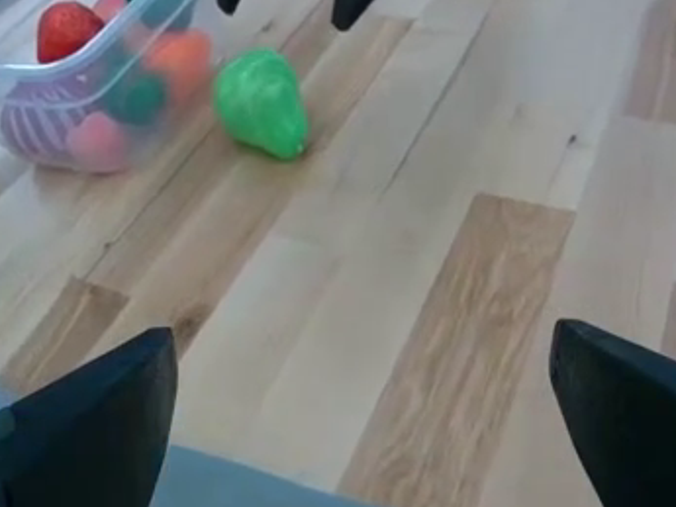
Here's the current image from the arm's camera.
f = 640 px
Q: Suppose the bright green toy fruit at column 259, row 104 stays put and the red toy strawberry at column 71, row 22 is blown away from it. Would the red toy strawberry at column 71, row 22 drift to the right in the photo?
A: no
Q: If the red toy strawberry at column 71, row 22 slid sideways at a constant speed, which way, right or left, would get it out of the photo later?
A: right
